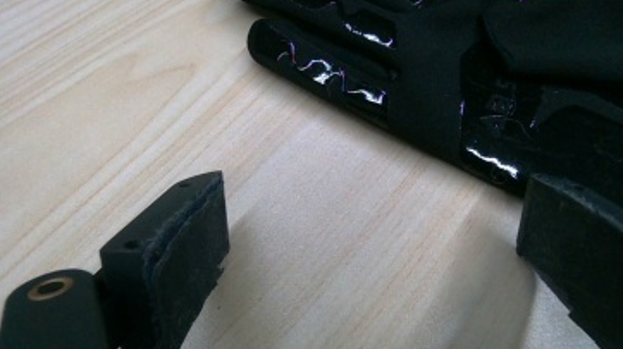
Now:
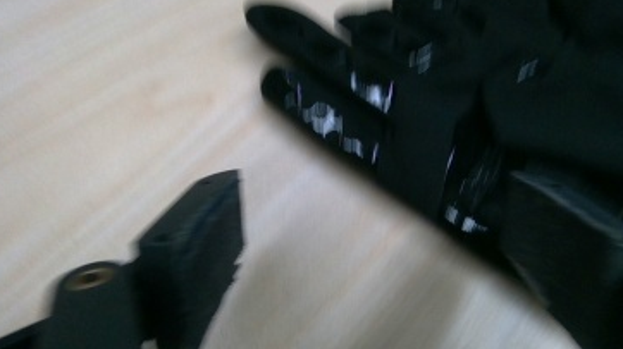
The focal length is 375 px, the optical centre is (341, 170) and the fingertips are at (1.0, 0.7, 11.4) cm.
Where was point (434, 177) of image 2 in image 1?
[449, 119]
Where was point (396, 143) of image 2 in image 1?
[403, 89]
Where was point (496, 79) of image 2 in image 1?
[496, 9]
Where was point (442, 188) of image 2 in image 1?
[459, 129]
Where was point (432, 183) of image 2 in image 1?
[448, 125]
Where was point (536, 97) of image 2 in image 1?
[540, 21]
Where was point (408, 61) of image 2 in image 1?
[402, 3]
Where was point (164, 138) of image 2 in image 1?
[146, 110]
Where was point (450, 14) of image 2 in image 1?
out of view
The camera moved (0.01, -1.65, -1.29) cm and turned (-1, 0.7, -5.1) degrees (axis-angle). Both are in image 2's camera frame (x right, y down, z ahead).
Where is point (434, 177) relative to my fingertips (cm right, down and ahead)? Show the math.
Match in image 1: (449, 119)
Lens distortion: small
With the camera's turn undone = (449, 119) rotated by (1, -0.7, 5.1) degrees = (449, 122)
Disparity in y = 122 − 177 = -55 px
Pixels from centre = 122 − 170 = -48 px
Depth = (focal length × move down − pixels from centre × move ahead) ÷ disparity = (375 × (-1.65) − (-48) × (-1.29)) ÷ (-55) = (-618.75 − 61.92) ÷ (-55) = -680.67 ÷ (-55) = 12.4 cm
Right of the camera = (x − centre x) × depth ÷ focal length = (434 − 341) × 12.4 ÷ 375 = 3.1 cm
Down from the camera = (y − centre y) × depth ÷ focal length = (177 − 170) × 12.4 ÷ 375 = 0.2 cm
Offset = (right, down, depth) − fingertips = (3.1, 0.2, 12.4) − (1.0, 0.7, 11.4) = (2.1, -0.5, 1.0) cm
Between the fingers? maybe
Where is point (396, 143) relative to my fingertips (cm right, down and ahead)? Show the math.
Match in image 1: (403, 89)
Lens distortion: small
With the camera's turn undone = (403, 89) rotated by (1, -0.7, 5.1) degrees = (406, 88)
Disparity in y = 88 − 143 = -55 px
Pixels from centre = 88 − 170 = -82 px
Depth = (focal length × move down − pixels from centre × move ahead) ÷ disparity = (375 × (-1.65) − (-82) × (-1.29)) ÷ (-55) = (-618.75 − 105.78) ÷ (-55) = -724.53 ÷ (-55) = 13.2 cm
Right of the camera = (x − centre x) × depth ÷ focal length = (396 − 341) × 13.2 ÷ 375 = 1.9 cm
Down from the camera = (y − centre y) × depth ÷ focal length = (143 − 170) × 13.2 ÷ 375 = -1.0 cm
Offset = (right, down, depth) − fingertips = (1.9, -1.0, 13.2) − (1.0, 0.7, 11.4) = (0.9, -1.7, 1.8) cm
Between the fingers? no
